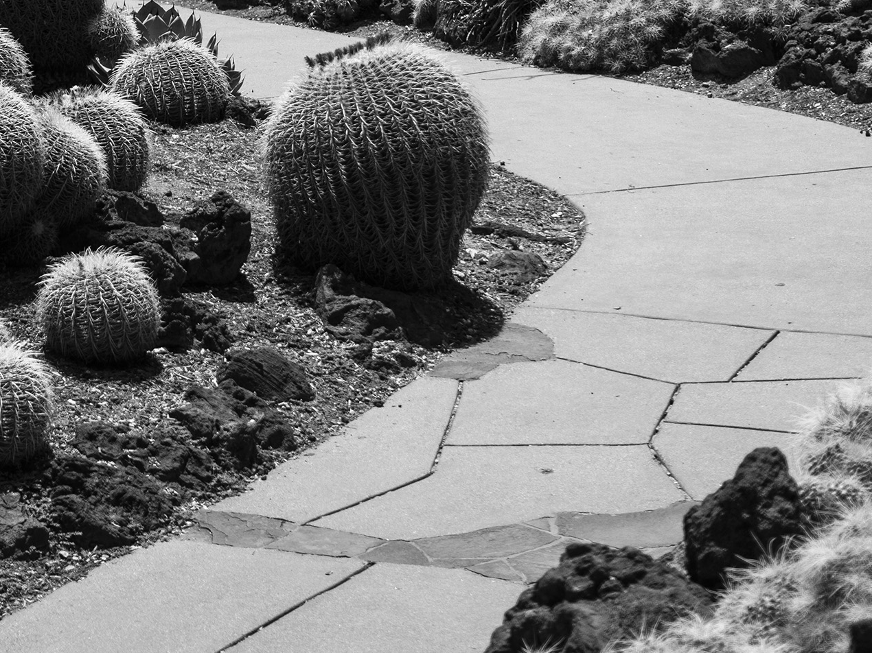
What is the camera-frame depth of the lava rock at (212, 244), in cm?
624.2
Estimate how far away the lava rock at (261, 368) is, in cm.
555.5
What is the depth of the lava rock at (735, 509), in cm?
283.0
